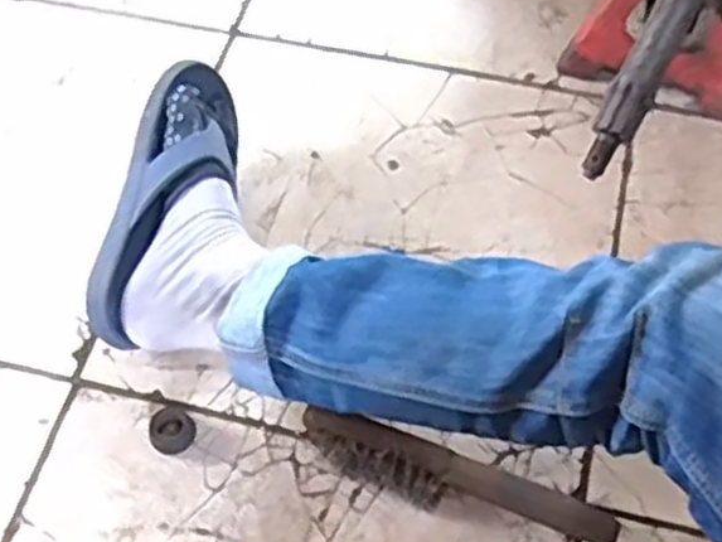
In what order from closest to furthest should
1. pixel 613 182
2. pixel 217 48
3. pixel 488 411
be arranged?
pixel 488 411 < pixel 613 182 < pixel 217 48

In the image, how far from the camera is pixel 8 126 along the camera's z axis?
906mm

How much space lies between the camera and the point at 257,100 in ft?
3.042

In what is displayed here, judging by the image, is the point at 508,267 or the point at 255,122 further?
the point at 255,122

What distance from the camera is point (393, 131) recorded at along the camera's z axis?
898mm

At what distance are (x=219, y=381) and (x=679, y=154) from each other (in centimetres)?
46.7

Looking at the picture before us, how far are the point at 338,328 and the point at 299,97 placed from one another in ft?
1.185

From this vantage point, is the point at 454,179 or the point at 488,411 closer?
the point at 488,411

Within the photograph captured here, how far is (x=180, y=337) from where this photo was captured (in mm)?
715

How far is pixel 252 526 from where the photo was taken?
70.1 centimetres

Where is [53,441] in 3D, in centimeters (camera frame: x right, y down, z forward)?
(-23.9, 13.3, 73.9)

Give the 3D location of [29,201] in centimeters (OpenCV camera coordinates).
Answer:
(-29.9, -6.3, 85.9)

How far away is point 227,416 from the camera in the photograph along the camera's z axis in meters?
0.748

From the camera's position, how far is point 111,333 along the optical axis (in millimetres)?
742

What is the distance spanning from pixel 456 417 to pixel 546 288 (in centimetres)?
9.9

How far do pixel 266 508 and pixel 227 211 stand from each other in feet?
0.742

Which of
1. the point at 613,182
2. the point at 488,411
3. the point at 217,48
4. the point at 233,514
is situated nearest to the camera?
the point at 488,411

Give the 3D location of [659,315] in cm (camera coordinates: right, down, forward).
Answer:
(15.9, 2.4, 51.2)

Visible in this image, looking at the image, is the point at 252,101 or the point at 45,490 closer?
the point at 45,490

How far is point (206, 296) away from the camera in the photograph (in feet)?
2.305

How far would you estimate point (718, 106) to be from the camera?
2.968 feet

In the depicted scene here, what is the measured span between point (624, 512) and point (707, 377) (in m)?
0.244

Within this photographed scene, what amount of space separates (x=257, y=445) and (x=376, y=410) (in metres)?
0.142
